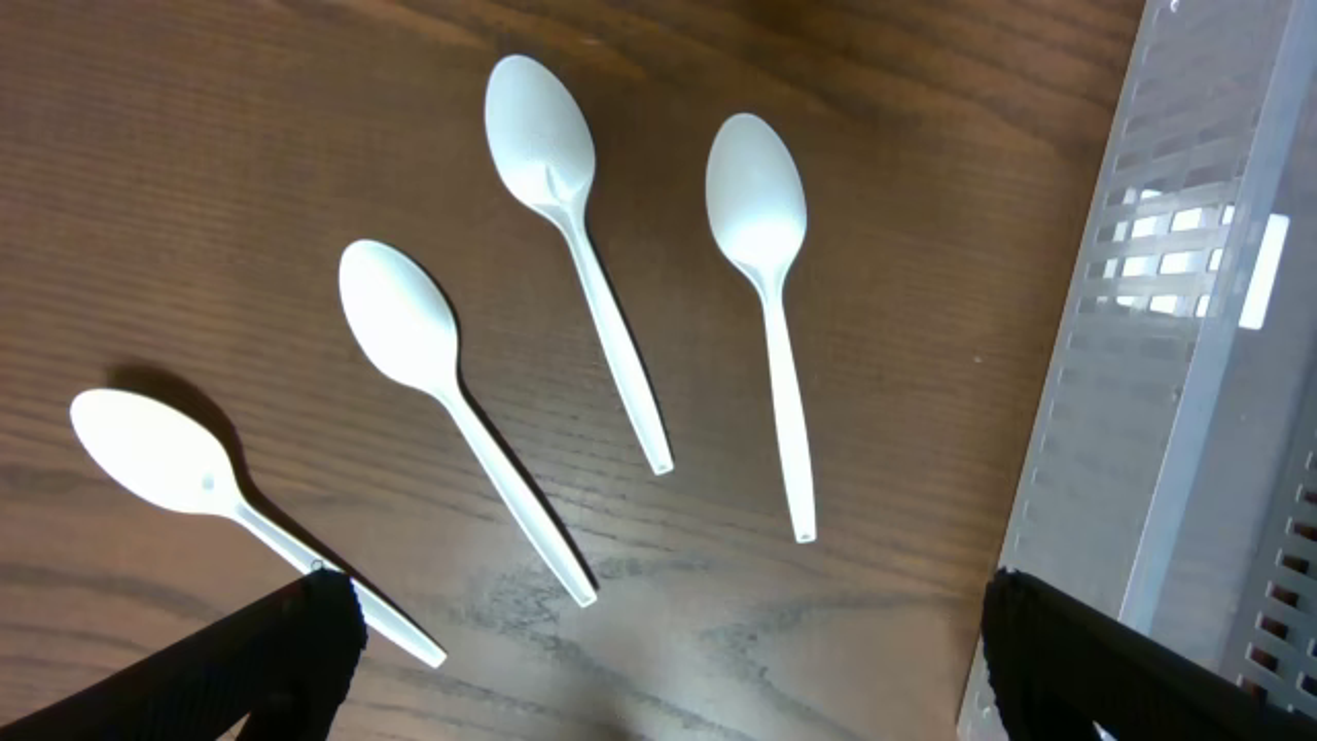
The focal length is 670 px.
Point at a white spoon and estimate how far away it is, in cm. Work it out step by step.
Location: (752, 178)
Opposite edges: (740, 114), (811, 540)
Size in the image = sqrt((811 - 740)^2 + (540 - 114)^2) = 432 px
True size: about 17.0 cm
Distance from the camera = focal length * true size / size in the image = 670 * 17.0 / 432 = 26.4 cm
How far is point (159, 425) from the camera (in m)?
0.252
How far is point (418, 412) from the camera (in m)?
0.265
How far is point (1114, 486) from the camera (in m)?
0.210
